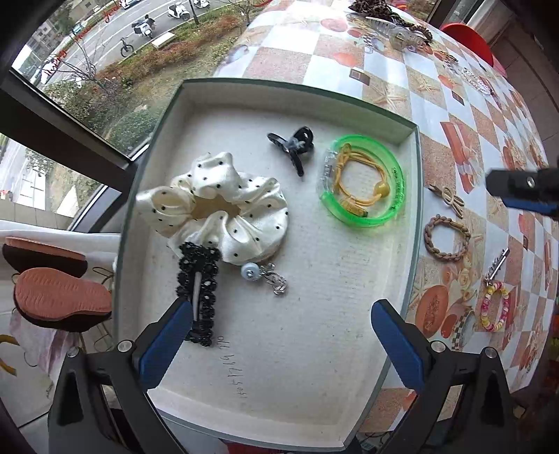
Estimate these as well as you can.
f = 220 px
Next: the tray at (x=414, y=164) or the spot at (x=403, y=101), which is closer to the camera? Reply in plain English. Closer: the tray at (x=414, y=164)
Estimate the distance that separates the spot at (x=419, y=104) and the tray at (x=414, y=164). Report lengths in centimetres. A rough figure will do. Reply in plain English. Best guess: 12 centimetres.
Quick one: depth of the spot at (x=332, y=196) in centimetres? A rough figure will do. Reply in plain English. I'd say 15 centimetres.
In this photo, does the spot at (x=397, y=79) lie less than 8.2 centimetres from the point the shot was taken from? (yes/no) No.
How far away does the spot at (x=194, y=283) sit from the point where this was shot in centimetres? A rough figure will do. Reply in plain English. I'd estimate 14 centimetres.
